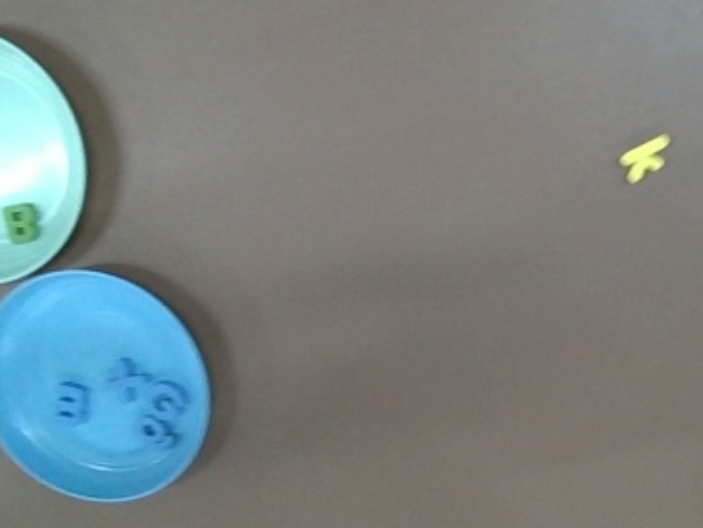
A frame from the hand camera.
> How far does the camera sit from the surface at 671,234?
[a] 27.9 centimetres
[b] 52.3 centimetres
b
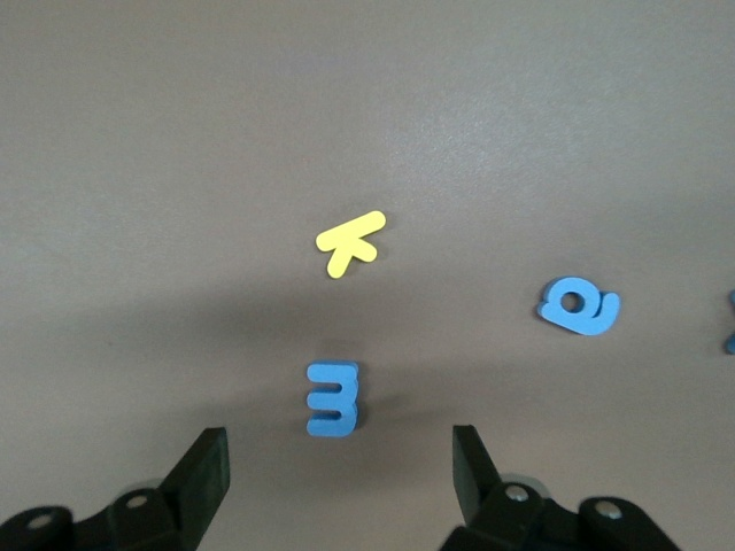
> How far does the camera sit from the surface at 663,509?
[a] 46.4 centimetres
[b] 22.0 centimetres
b
